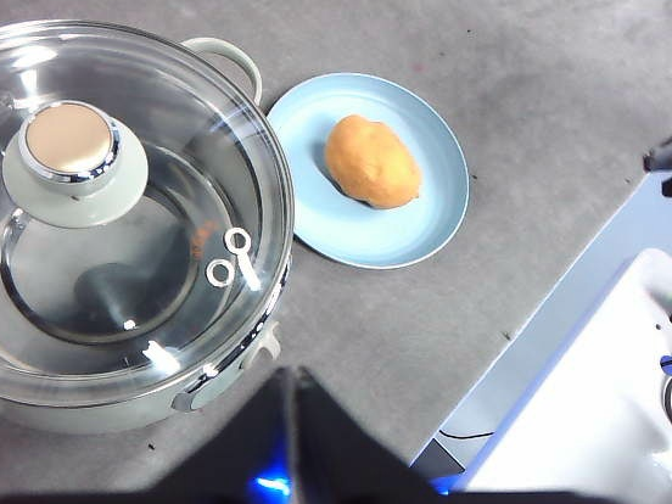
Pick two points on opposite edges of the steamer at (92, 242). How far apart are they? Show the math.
Physical size ~ 25.9 cm
Endpoints: (83, 21), (101, 432)
Apparent size = sqrt((101 - 83)**2 + (432 - 21)**2) = 411 px
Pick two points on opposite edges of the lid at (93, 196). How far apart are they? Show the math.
Physical size ~ 25.7 cm
Endpoints: (93, 22), (93, 432)
Apparent size = 432 - 22 = 410 px
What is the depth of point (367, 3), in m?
0.60
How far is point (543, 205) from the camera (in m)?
0.56
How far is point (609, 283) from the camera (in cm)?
54.0
